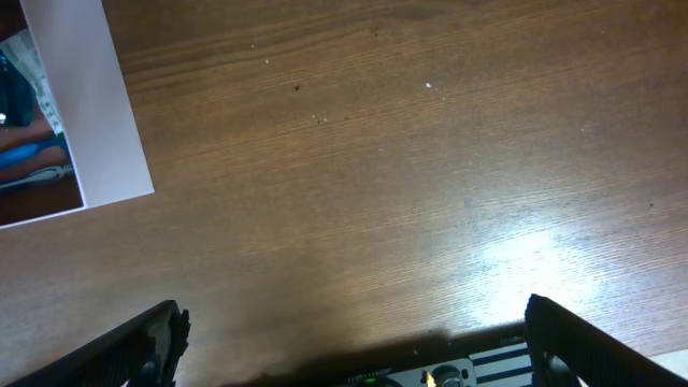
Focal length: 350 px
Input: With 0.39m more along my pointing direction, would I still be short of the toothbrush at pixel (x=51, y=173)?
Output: no
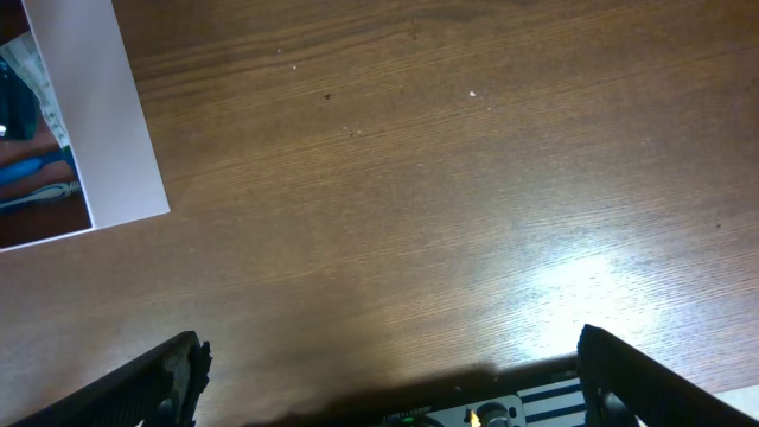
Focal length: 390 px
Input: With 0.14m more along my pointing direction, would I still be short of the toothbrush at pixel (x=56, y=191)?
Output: yes
